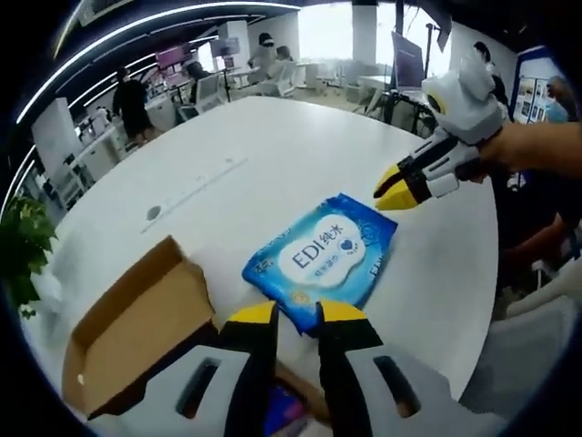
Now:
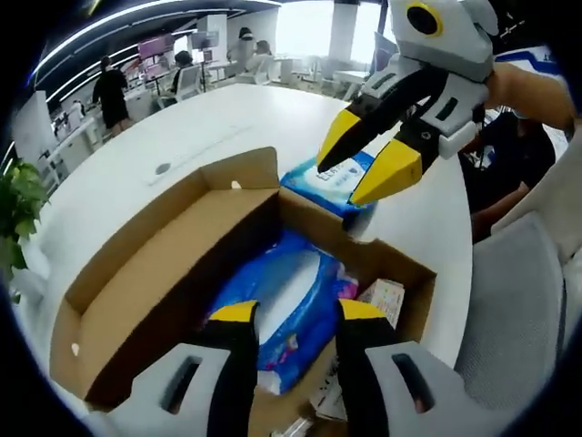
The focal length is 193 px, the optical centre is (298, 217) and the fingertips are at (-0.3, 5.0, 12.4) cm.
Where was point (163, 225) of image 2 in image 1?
[149, 285]
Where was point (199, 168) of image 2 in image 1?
[168, 237]
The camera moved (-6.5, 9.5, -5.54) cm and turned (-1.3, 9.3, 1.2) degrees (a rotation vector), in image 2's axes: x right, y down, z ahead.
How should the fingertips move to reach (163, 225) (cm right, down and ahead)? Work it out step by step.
In image 1: (149, 285)
Lens distortion: too large to triangulate
Depth by eye ≈ 21.4 cm
Right of the camera ≈ -18.3 cm
Down from the camera ≈ 1.1 cm
Offset = (right, down, depth) - fingertips = (-18.3, 1.1, 21.4) - (-0.3, 5.0, 12.4) = (-18.0, -3.9, 9.0) cm
Is that point where the fingertips would close? no
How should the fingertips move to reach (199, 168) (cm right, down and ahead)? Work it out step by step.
In image 1: (168, 237)
Lens distortion: too large to triangulate
Depth by eye ≈ 24.7 cm
Right of the camera ≈ -14.3 cm
Down from the camera ≈ -7.0 cm
Offset = (right, down, depth) - fingertips = (-14.3, -7.0, 24.7) - (-0.3, 5.0, 12.4) = (-14.0, -12.0, 12.3) cm
Is that point where the fingertips would close? no
